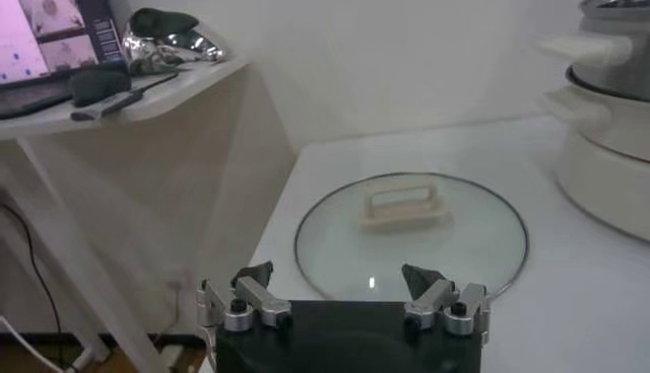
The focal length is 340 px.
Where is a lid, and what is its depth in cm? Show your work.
Location: (428, 220)
Edges: (296, 237), (527, 237)
Apparent size = 527 - 296 = 231 px
Physical size ≈ 27.7 cm
Distance = focal length * physical size / apparent size = 340 * 27.7 / 231 = 40.8 cm
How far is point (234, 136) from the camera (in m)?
0.749
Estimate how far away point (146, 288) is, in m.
1.078
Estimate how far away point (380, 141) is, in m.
0.668
